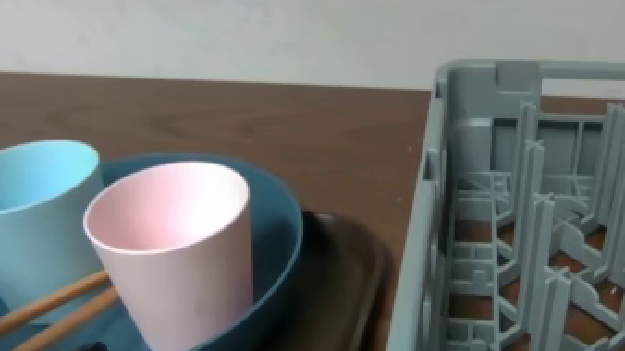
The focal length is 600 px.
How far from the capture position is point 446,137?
1.092 feet

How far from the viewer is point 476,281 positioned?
0.340m

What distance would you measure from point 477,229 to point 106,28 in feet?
1.528

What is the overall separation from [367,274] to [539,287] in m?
0.105

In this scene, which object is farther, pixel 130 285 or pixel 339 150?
pixel 339 150

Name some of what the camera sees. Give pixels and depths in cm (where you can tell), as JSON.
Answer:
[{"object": "cups", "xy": [171, 279], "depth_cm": 27.1}, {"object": "plate", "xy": [274, 259]}]

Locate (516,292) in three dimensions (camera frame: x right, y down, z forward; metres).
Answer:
(0.119, 0.068, 0.336)

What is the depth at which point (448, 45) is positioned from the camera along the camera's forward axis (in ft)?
1.837

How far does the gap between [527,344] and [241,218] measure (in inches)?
6.25

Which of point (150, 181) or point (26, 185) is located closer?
point (150, 181)

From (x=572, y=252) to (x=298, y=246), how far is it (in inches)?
6.65

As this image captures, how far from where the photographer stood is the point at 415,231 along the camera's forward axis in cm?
23.2

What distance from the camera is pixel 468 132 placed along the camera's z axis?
0.396 meters

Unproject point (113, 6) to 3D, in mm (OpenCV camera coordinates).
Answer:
(-200, -173, 645)

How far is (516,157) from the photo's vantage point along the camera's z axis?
1.264 ft

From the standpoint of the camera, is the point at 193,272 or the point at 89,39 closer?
the point at 193,272

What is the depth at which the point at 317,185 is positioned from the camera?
1.510 ft

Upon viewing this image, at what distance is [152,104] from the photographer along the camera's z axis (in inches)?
24.46
